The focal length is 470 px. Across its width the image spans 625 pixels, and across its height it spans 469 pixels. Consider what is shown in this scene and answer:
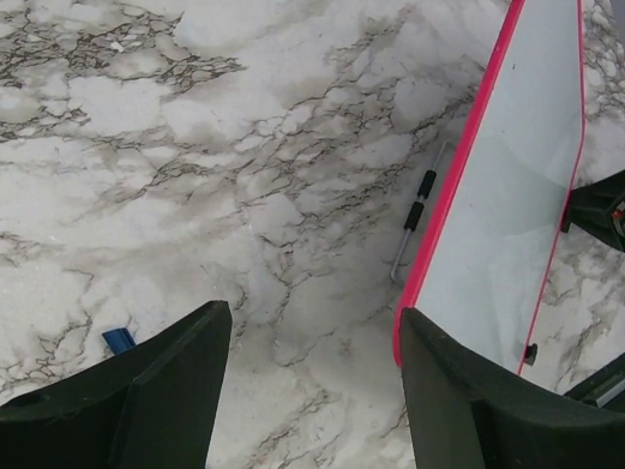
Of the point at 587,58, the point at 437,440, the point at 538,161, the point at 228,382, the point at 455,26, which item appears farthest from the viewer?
the point at 587,58

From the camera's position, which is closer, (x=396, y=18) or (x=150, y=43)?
(x=150, y=43)

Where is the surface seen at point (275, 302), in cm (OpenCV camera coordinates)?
(-2.8, 5.2, 35.4)

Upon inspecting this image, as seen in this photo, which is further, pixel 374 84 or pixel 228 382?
pixel 374 84

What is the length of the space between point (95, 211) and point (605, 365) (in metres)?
0.546

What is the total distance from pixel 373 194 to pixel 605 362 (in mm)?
353

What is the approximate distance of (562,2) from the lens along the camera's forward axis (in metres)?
0.350

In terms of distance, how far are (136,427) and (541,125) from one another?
0.371m

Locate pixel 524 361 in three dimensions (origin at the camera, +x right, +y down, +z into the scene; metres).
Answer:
(0.212, 0.127, 0.453)

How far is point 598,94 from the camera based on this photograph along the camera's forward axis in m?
0.588

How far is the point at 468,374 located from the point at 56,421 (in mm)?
69

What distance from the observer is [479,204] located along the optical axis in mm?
287

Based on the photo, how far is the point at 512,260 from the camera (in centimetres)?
36.4

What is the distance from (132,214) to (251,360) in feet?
0.430

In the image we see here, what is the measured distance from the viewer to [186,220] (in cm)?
33.5

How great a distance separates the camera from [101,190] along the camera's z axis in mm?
314

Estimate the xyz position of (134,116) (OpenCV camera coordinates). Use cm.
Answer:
(-12.2, -8.0, 33.1)

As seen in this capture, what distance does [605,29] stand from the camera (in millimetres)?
617

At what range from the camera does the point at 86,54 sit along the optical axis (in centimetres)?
32.4

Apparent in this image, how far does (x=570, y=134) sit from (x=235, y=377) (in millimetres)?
384

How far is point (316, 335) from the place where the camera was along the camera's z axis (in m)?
0.364

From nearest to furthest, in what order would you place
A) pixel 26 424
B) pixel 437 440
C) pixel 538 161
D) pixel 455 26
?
1. pixel 26 424
2. pixel 437 440
3. pixel 538 161
4. pixel 455 26

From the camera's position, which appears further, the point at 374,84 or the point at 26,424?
the point at 374,84
